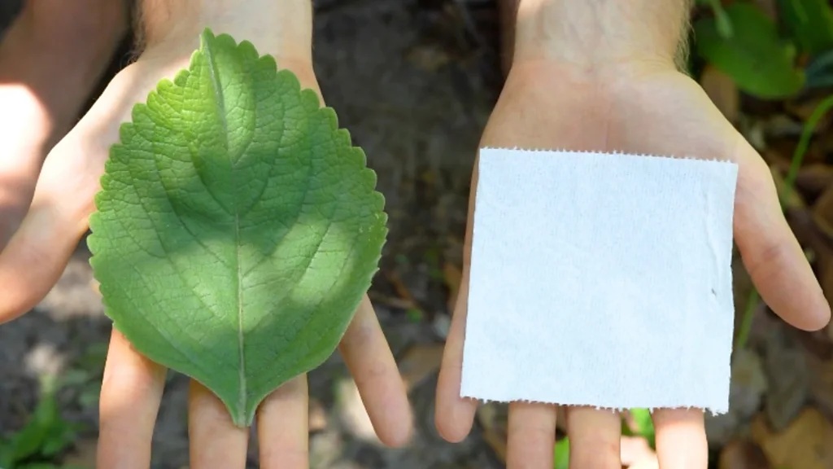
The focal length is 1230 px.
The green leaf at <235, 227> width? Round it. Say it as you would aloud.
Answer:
eleven centimetres
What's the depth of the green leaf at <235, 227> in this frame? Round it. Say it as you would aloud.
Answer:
forty-eight centimetres
